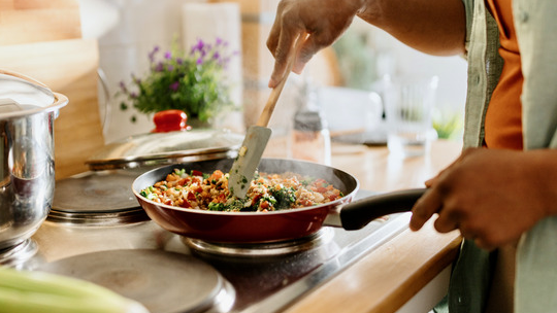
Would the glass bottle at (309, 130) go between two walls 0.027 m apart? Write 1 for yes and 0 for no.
0
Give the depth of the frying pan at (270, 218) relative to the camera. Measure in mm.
1056 mm
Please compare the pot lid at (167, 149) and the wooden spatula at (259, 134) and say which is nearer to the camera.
the wooden spatula
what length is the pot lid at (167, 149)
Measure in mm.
226 mm
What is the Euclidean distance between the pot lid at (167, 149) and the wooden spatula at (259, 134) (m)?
0.242 m
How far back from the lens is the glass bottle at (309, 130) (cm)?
156.1 cm
